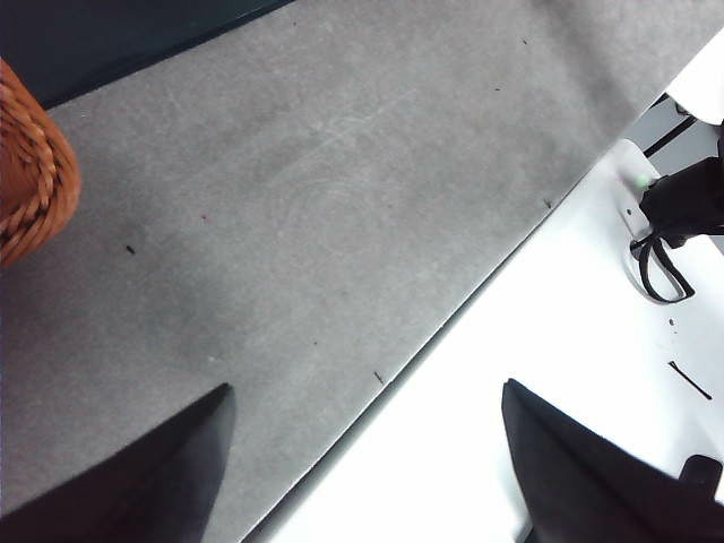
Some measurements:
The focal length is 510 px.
How far forward must the end effector still travel before its fingertips draw even with the woven basket at (39,164)? -> 104 mm or so.
Need to align with the woven basket at (39,164): what's my horizontal and vertical correction? -> Needs 134 mm to the left and 39 mm up to point at the woven basket at (39,164).
